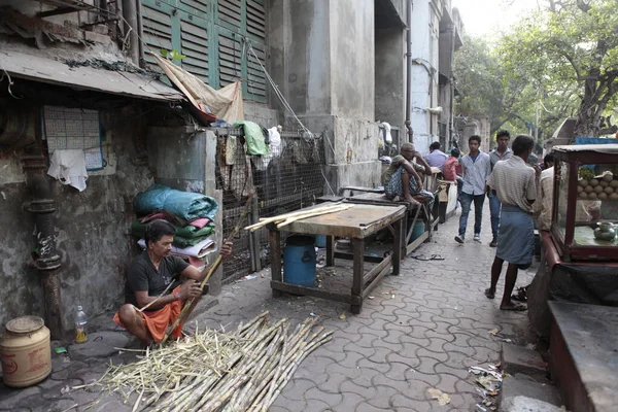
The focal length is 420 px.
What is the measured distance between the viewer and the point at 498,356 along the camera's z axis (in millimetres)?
4082

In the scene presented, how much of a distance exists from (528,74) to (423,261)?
1560cm

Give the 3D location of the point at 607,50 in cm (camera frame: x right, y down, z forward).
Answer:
(1125, -585, 1580)

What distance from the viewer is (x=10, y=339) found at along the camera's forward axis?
3.48m

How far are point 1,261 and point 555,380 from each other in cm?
495

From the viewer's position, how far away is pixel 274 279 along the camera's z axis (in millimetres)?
5527

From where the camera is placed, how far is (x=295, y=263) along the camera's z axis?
18.2 ft

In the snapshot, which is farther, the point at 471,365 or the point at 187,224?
the point at 187,224

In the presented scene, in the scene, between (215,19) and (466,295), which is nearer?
(466,295)

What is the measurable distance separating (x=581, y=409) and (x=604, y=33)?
17075 millimetres

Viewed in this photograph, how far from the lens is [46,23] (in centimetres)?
411

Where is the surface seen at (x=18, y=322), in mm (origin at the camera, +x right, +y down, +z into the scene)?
(-2485, 999, 3578)

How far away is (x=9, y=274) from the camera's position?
403 cm

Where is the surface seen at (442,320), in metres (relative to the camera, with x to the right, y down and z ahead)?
(1.57, 1.35, 4.92)

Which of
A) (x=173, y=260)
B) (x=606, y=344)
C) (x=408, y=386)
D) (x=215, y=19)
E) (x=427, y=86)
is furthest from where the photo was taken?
(x=427, y=86)

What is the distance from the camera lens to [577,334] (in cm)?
302

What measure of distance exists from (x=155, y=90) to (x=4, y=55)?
1.37m

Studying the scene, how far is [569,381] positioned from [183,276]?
356 centimetres

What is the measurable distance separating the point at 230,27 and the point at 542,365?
7.10 meters

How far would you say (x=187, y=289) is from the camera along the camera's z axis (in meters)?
4.08

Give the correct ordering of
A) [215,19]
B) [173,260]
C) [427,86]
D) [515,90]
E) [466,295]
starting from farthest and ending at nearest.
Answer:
[515,90]
[427,86]
[215,19]
[466,295]
[173,260]

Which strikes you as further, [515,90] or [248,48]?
[515,90]

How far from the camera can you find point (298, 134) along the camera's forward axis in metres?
7.96
